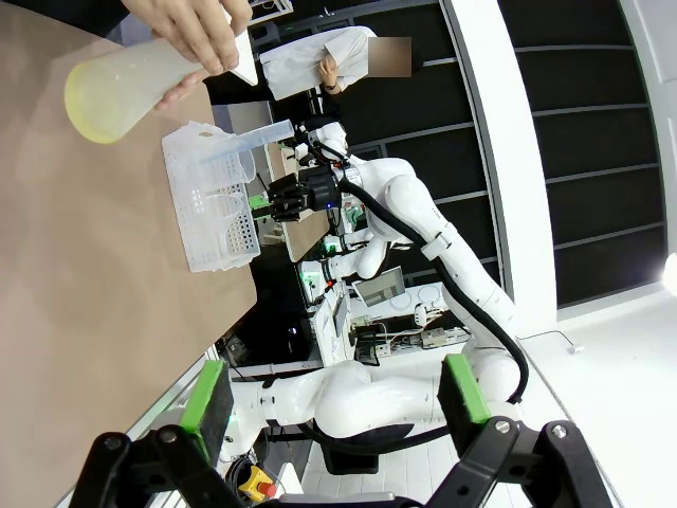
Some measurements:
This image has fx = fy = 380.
Which one is more in the foreground, point (388, 282) or point (450, 91)?
A. point (388, 282) B. point (450, 91)
A.
Please give distance of point (471, 140) from point (450, 91).
A. 170cm B. 109cm C. 70cm
C.
Can you tell if point (471, 140) is more than 700cm away from the camera?
A. Yes B. No
B.
Is point (150, 276) more in the foreground than point (511, 183)?
A. Yes B. No
A.
How far would I have to move to get from point (191, 307) to point (388, 282) in a straight line?
A. 47cm B. 21cm C. 226cm D. 103cm
C.
Need depth of point (414, 122) from the camera.
A. 217cm B. 1010cm C. 468cm D. 101cm
C.
Let me know the depth of point (191, 307).
A. 68cm B. 43cm
A.
